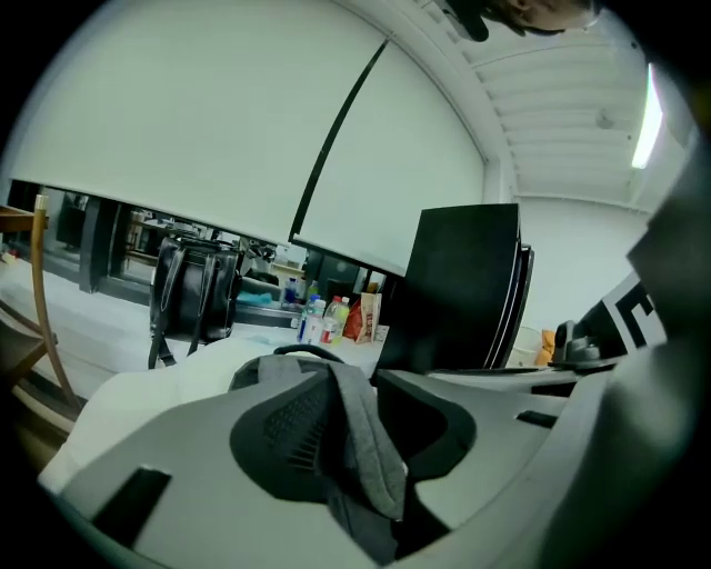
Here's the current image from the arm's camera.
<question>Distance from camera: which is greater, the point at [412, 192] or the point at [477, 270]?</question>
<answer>point at [412, 192]</answer>
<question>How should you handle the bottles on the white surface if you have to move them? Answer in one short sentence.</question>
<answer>Grip each bottle gently around its body and keep it upright so that it doesn't spill.</answer>
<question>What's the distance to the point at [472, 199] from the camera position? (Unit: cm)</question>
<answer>137.1</answer>
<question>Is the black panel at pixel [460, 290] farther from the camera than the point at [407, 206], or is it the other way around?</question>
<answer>point at [407, 206]</answer>
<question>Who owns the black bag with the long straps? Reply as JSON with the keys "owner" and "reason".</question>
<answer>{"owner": null, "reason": "The photo doesn't show who the bag belongs to."}</answer>
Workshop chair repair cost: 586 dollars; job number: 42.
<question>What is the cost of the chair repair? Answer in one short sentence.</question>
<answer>The chair repair costs 586 dollars.</answer>
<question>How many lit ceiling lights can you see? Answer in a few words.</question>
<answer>One lit light.</answer>
